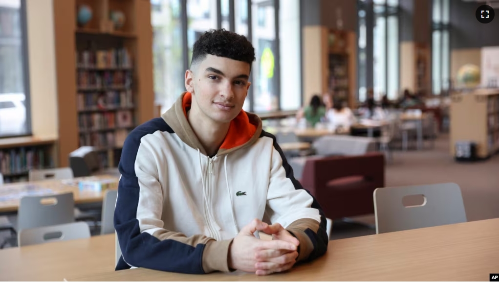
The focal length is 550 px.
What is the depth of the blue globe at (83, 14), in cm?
793.8
